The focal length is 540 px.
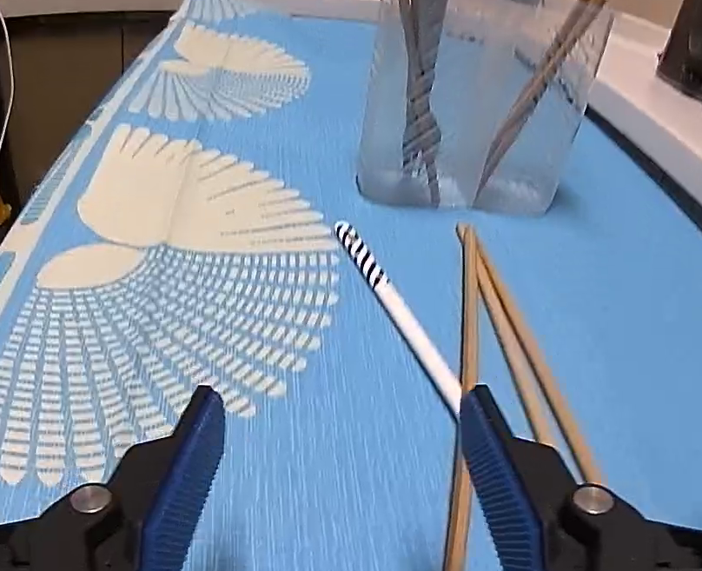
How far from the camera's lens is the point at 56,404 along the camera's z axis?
7.08 inches

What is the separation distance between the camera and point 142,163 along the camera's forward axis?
0.32 meters

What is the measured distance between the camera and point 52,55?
2.162ft

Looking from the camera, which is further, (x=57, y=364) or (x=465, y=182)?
(x=465, y=182)

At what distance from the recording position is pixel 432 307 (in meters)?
0.27

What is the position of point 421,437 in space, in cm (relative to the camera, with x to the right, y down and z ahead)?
(2.8, 6.1, 20.6)

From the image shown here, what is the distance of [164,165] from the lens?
12.68 inches

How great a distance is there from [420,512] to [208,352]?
110 mm

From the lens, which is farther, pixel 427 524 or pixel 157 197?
pixel 157 197

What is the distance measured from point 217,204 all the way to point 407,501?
203 mm

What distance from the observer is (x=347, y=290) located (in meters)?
0.27

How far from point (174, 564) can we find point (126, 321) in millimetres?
163

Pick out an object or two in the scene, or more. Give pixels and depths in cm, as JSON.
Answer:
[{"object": "loose chopsticks", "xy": [470, 333], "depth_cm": 25.2}]

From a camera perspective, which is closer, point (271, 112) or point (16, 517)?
point (16, 517)

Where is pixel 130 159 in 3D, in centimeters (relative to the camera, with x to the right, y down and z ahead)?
(-14.1, -8.0, 31.6)

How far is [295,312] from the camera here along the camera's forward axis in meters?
0.25

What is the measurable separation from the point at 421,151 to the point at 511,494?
268 millimetres

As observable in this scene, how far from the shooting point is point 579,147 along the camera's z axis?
482 millimetres
